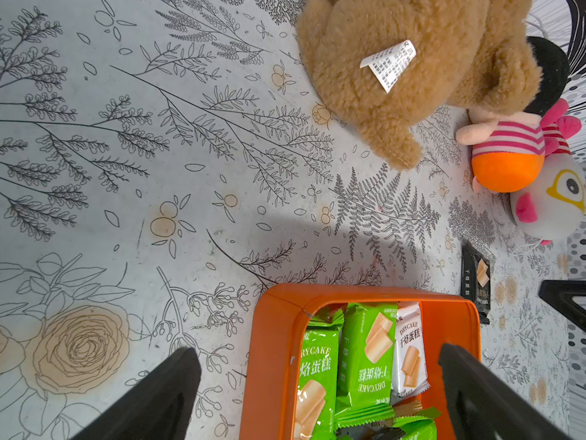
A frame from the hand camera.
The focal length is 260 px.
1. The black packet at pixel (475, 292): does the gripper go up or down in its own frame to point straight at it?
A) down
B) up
A) down
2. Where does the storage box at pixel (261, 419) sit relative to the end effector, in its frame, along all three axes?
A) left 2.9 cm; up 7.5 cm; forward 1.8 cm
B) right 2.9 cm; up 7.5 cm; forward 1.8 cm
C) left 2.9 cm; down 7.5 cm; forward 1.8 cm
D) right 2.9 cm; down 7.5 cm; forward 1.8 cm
C) left 2.9 cm; down 7.5 cm; forward 1.8 cm
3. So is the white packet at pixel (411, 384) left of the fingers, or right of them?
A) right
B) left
A) right
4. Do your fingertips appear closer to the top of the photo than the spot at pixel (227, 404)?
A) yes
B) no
A) yes
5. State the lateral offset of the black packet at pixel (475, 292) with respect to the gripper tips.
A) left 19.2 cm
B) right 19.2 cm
B) right 19.2 cm
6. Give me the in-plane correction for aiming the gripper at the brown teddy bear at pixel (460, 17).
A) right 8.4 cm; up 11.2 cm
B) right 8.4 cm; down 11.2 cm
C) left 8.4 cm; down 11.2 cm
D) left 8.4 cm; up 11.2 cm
A) right 8.4 cm; up 11.2 cm
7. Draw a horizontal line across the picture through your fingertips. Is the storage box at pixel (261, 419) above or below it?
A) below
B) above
A) below
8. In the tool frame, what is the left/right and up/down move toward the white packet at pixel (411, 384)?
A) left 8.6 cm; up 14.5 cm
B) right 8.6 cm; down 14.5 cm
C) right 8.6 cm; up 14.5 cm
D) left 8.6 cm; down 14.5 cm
B) right 8.6 cm; down 14.5 cm
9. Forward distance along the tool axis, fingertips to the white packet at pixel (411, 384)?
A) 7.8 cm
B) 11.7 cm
A) 7.8 cm
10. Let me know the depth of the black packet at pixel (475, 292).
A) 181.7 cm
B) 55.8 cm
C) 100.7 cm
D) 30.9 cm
D) 30.9 cm
